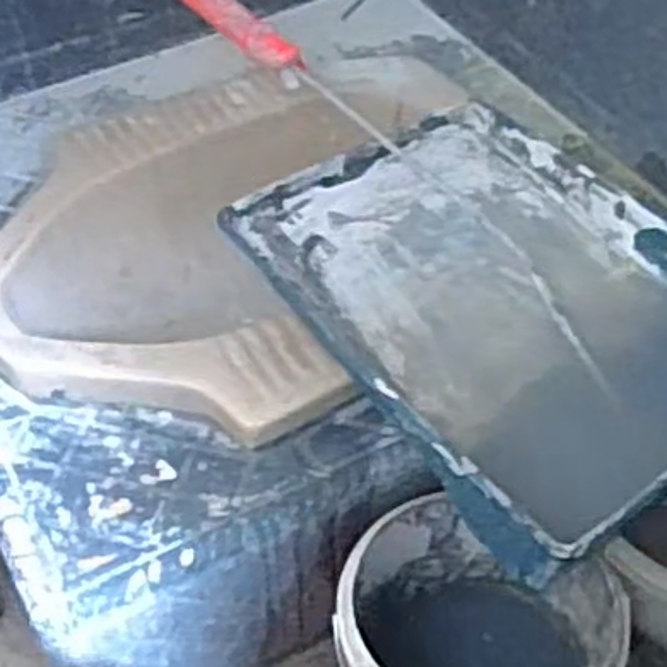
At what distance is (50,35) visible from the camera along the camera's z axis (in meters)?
1.082

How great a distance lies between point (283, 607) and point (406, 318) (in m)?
0.244

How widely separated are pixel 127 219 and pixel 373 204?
0.235m

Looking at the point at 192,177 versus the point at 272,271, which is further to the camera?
the point at 192,177

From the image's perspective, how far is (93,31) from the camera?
1097 millimetres

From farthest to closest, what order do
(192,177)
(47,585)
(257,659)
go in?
1. (192,177)
2. (257,659)
3. (47,585)

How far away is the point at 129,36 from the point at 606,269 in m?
0.557

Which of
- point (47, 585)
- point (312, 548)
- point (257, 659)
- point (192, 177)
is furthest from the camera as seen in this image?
point (192, 177)

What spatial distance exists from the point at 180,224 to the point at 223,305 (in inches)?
3.38

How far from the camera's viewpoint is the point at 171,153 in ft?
3.188

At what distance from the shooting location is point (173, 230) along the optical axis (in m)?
0.982

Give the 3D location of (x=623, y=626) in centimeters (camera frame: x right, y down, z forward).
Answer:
(18.6, 19.0, 71.0)

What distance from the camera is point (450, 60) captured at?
3.687 ft

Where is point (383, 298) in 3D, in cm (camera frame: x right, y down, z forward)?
(3.6, -2.6, 80.4)

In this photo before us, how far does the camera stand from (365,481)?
0.790 metres

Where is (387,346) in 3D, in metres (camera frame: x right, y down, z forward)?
(0.038, 0.009, 0.779)

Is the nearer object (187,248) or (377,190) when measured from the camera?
(377,190)

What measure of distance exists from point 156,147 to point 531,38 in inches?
14.48

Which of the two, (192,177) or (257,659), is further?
(192,177)

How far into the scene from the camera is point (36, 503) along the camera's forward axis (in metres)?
0.767

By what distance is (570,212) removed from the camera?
2.901 ft

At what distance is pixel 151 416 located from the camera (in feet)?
2.676

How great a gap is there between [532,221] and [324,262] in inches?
7.22
